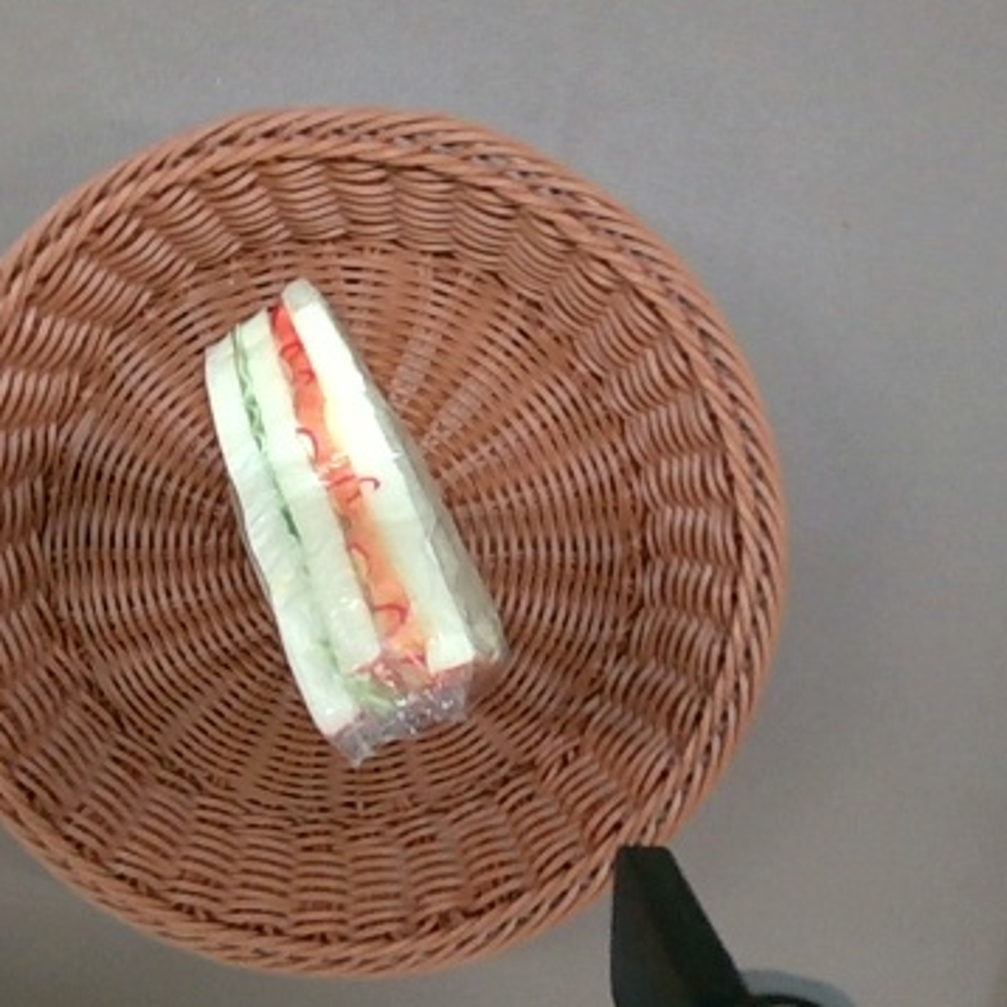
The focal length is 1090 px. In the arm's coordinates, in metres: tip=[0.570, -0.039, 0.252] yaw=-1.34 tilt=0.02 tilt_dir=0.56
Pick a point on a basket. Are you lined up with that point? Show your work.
Basket: at (88, 625)
Spot straight below the gripper: (336, 643)
Offset right in the picture ≈ -0.098 m
Offset up in the picture ≈ -0.024 m
Picture right, in the arm's axes = (cos(yaw), sin(yaw)) = (cos(-1.34), sin(-1.34)) = (0.229, -0.973)
Picture up, in the arm's axes = (-sin(yaw), cos(yaw)) = (0.973, 0.229)
Move = offset right × picture right + offset up × picture up = -0.098 × (0.229, -0.973) + (-0.024) × (0.973, 0.229) = (-0.046, 0.090) m
Target = tip + move = (0.570, -0.039) + (-0.046, 0.090) = (0.524, 0.051) m
Length of the move = √((-0.046)² + 0.090²) = 0.101 m
Lined up (within 0.02 m)? 0.101 ≥ 0.02, so no
